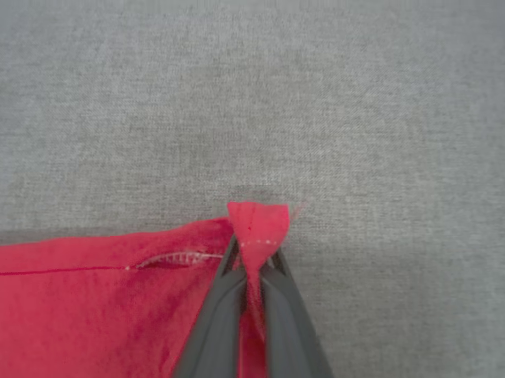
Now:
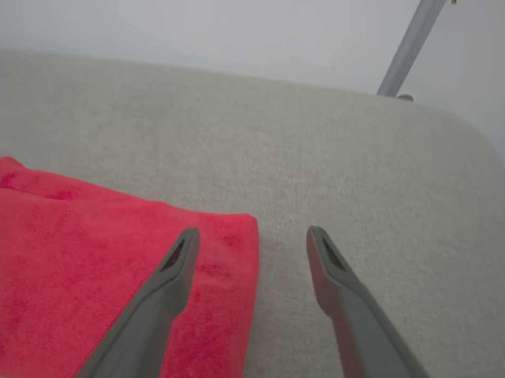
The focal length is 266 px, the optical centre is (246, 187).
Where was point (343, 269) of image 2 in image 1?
on the gripper
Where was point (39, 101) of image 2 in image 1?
out of view
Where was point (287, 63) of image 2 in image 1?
out of view
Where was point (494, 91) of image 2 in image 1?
out of view
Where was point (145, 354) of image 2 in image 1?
on the gripper
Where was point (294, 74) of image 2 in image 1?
out of view
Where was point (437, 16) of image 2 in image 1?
out of view
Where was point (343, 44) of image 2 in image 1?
out of view
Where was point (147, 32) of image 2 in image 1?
out of view
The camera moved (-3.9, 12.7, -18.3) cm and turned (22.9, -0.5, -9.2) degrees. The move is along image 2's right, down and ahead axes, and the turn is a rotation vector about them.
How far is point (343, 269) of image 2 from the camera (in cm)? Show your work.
In image 1: it moves with the camera, so can't triangulate
Estimated depth ≈ 8.4 cm
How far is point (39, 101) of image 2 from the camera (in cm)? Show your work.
In image 1: out of view, so can't triangulate
Estimated depth ≈ 29.2 cm
